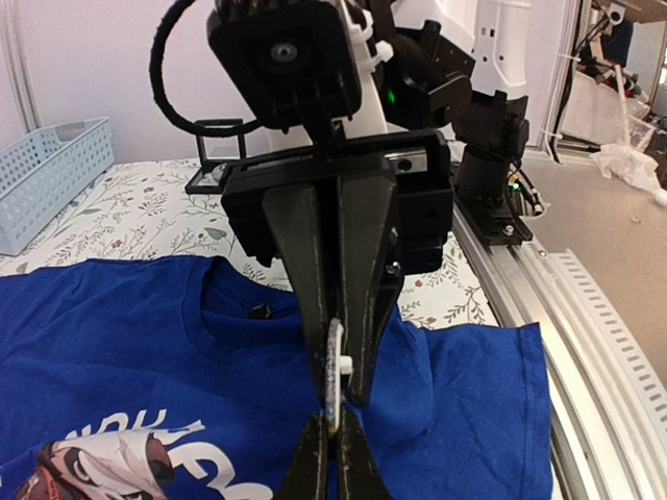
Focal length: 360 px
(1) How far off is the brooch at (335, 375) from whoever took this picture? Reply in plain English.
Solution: The camera is 95 mm from the brooch at (335, 375).
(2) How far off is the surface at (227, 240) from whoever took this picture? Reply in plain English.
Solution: The camera is 362 mm from the surface at (227, 240).
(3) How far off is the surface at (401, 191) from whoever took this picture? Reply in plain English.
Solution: The camera is 149 mm from the surface at (401, 191).
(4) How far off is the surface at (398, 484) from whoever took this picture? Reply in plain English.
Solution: The camera is 170 mm from the surface at (398, 484).
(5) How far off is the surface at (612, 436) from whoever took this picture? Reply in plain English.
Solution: The camera is 176 mm from the surface at (612, 436).
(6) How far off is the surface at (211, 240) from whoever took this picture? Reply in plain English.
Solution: The camera is 362 mm from the surface at (211, 240).
